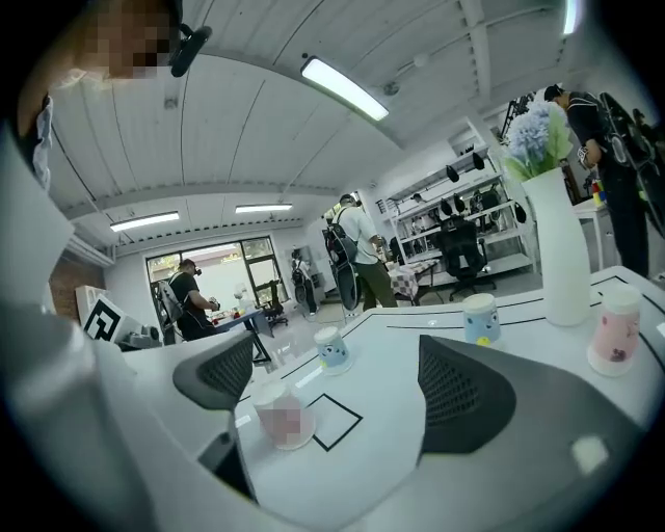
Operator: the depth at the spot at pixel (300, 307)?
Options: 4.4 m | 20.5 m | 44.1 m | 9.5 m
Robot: 4.4 m
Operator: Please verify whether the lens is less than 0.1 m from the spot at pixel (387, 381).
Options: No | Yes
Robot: No
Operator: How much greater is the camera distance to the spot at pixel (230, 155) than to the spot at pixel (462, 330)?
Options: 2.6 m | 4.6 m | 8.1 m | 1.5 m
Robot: 1.5 m
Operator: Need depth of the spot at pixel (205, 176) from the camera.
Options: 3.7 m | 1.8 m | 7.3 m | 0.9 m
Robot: 1.8 m
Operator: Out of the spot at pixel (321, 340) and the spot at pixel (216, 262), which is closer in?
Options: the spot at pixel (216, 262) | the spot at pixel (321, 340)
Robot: the spot at pixel (321, 340)
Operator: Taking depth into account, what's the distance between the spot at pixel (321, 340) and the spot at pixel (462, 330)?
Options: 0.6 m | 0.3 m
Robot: 0.3 m
